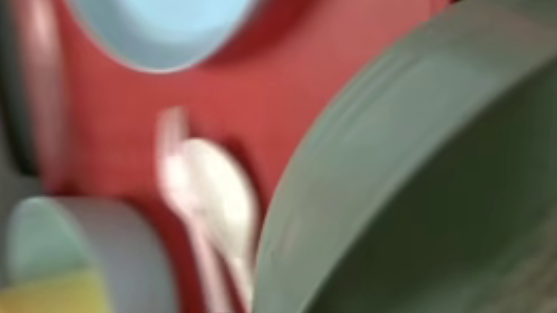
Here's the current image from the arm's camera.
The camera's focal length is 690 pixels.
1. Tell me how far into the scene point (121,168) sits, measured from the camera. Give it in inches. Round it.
15 in
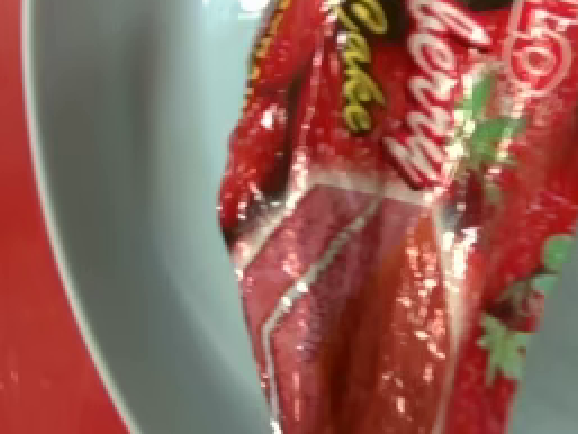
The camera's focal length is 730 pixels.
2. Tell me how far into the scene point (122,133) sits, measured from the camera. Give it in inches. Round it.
4 in
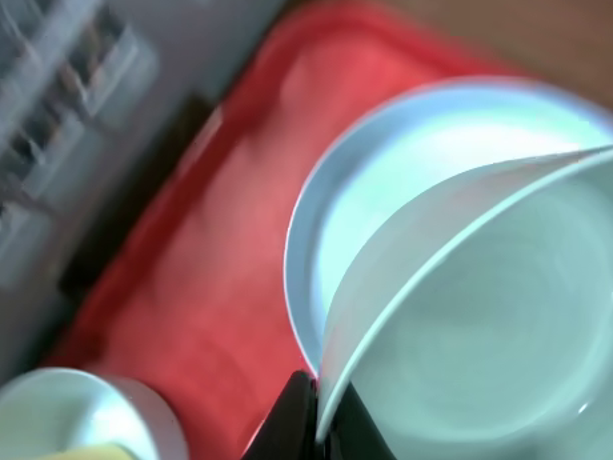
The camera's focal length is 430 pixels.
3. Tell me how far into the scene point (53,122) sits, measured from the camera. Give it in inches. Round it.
8 in
